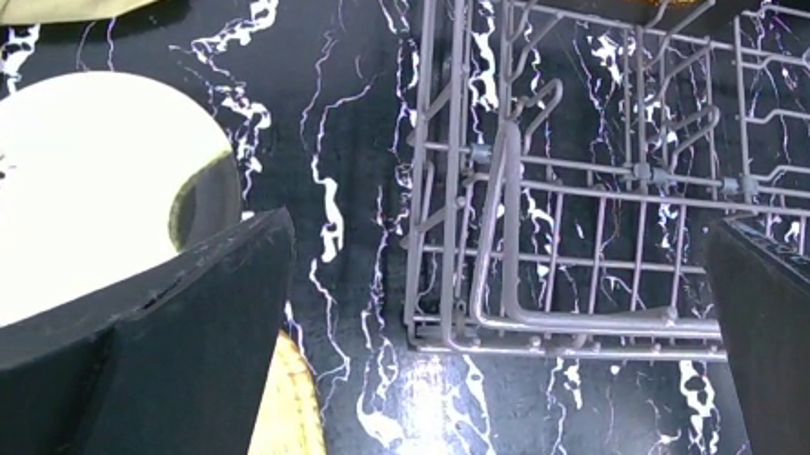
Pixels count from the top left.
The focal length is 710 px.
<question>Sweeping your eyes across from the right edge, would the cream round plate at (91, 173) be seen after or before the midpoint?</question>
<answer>after</answer>
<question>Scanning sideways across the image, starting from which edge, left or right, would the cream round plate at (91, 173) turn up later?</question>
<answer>right</answer>
